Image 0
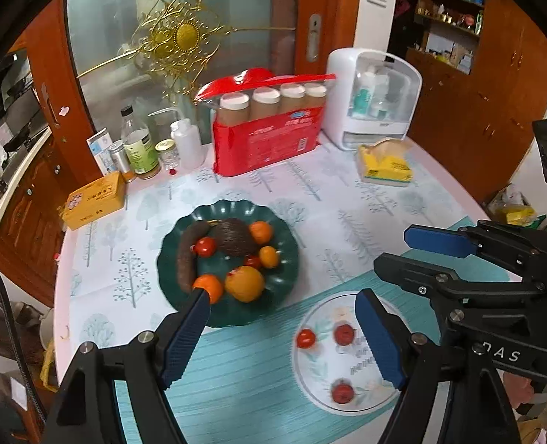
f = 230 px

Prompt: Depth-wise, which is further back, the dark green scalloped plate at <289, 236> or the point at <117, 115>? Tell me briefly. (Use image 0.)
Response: Probably the point at <117, 115>.

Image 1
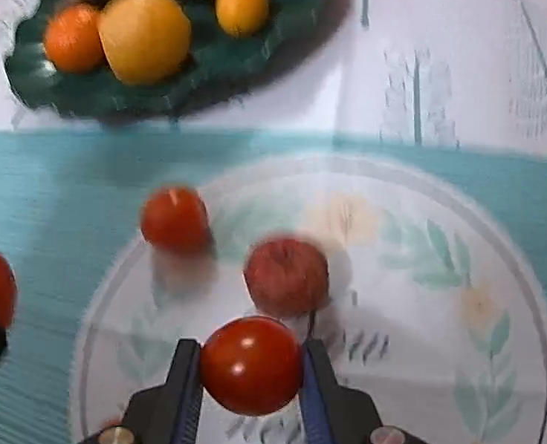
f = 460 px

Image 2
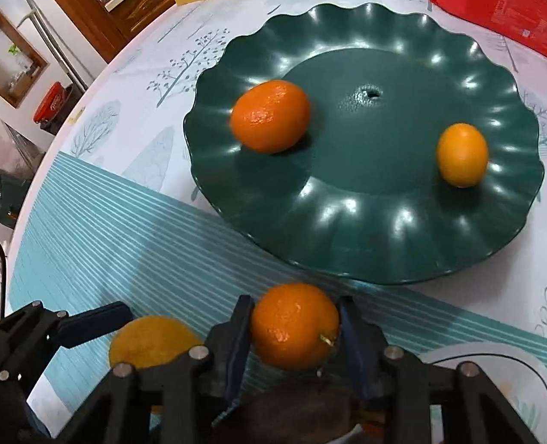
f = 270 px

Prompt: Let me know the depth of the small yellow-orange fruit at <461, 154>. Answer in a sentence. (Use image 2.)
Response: It's 10.6 cm away.

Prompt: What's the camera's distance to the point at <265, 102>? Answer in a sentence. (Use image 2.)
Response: It's 12.8 cm away.

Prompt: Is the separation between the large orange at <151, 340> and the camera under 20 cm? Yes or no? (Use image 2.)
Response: yes

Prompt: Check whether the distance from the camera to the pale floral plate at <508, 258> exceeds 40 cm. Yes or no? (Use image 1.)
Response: no

